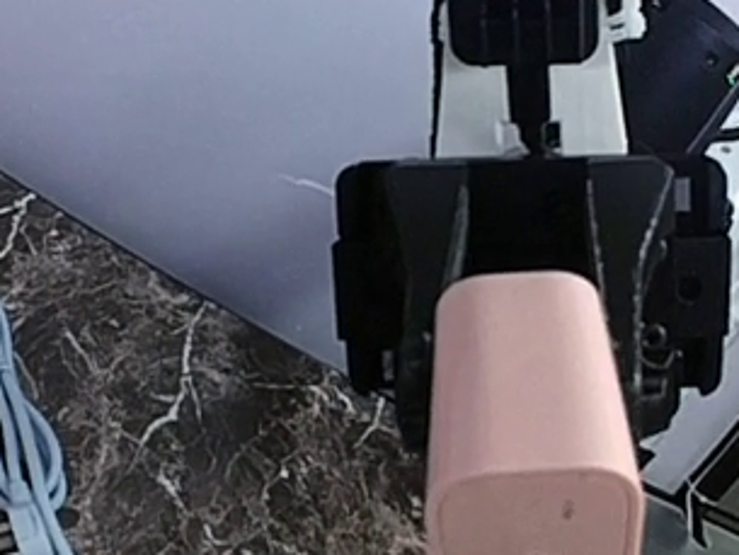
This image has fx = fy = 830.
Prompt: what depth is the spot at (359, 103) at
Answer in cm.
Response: The depth is 69.4 cm.

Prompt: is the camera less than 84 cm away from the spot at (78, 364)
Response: Yep.

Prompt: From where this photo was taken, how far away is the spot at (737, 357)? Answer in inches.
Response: The depth is 29.8 in.

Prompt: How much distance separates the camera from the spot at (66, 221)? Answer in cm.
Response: Roughly 66.1 cm.

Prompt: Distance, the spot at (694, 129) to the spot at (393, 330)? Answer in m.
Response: I get 0.131 m.

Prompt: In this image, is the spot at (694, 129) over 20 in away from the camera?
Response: Nope.

